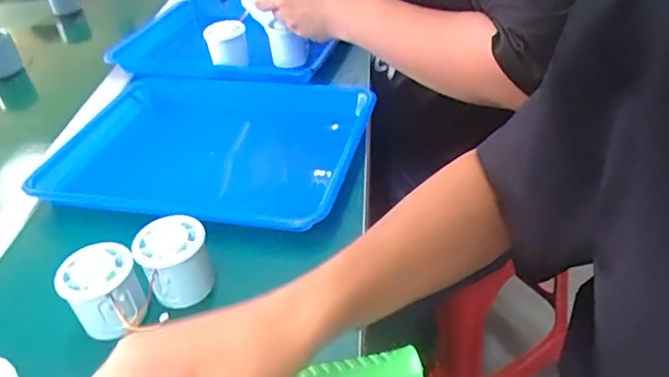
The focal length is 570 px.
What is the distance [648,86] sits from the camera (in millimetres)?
241

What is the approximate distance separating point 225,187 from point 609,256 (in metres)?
0.617

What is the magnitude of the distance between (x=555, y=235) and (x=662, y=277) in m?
0.085

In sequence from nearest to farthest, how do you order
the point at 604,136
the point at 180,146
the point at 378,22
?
the point at 604,136 < the point at 378,22 < the point at 180,146

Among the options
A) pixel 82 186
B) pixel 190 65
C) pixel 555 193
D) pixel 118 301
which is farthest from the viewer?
pixel 190 65

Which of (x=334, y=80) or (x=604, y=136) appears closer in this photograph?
(x=604, y=136)

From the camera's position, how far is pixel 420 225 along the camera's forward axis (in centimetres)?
37.9

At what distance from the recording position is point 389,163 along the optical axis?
73.1cm

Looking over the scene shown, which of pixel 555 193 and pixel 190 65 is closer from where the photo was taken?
pixel 555 193

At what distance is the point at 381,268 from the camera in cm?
34.5

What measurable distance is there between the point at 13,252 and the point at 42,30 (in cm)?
71.2

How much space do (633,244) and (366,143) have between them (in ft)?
1.181

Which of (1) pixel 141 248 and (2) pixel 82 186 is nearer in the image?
(1) pixel 141 248

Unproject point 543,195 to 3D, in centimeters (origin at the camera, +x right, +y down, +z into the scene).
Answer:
(12.2, 0.4, 33.3)

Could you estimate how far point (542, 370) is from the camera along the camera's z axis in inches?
42.49

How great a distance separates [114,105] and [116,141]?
0.047 metres

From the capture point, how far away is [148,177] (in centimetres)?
77.1

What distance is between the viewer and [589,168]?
29.3 cm

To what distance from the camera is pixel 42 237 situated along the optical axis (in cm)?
58.3

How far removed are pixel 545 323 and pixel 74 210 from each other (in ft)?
4.445

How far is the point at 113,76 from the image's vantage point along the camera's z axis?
86.2 centimetres

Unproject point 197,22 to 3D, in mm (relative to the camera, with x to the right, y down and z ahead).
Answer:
(-250, -304, 1043)

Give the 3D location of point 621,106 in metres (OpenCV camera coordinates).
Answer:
(0.131, -0.037, 0.260)
